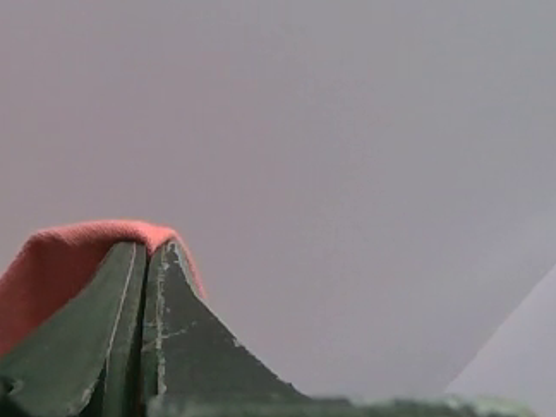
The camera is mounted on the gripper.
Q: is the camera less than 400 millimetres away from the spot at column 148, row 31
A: No.
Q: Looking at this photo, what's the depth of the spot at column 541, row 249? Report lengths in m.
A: 1.131 metres.
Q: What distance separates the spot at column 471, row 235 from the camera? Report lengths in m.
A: 1.064 metres.
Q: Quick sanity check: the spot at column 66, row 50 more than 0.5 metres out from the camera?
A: Yes.
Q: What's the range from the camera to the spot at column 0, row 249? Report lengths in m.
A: 0.817 metres.
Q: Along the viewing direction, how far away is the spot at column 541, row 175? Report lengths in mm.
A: 1060 millimetres.
